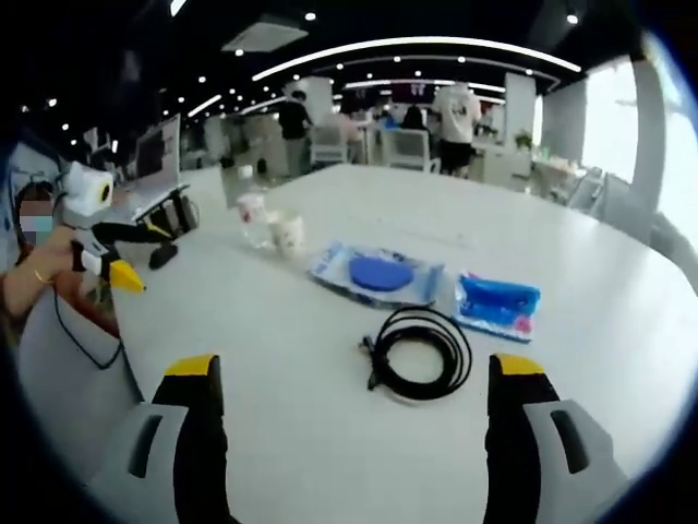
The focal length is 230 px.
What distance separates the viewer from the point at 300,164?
3313 mm

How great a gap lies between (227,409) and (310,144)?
344.1 cm

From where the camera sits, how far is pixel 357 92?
2.852 metres

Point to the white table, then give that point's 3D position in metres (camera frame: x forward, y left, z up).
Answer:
(273, 370), at (0.240, 0.095, -0.133)

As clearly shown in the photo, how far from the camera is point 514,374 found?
6.7 cm

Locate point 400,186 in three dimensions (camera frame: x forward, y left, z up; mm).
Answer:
(807, -173, 264)

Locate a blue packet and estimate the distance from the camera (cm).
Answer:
[497,304], 28.2 cm

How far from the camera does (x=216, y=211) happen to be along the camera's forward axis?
6.038ft

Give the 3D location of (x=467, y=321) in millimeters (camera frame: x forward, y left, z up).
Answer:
(280, -155, -86)

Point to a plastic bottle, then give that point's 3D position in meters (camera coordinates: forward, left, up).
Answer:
(253,218), at (0.439, 0.204, 0.081)

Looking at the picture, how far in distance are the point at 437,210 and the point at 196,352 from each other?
0.643m

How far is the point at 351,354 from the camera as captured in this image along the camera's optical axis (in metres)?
0.261

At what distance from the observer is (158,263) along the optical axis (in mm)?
429

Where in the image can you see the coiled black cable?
[421, 352]

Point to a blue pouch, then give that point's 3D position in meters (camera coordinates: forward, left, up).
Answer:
(378,273), at (0.373, -0.041, -0.024)

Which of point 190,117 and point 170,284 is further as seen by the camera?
point 190,117

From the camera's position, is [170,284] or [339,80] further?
[339,80]

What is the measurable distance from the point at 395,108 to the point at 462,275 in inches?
124.92

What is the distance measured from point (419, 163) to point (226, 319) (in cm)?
231.5

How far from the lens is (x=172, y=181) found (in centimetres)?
55.3

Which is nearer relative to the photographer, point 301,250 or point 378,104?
point 301,250

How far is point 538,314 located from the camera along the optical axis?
10.72 inches

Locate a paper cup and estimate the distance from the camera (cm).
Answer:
(289, 234), 40.7 cm
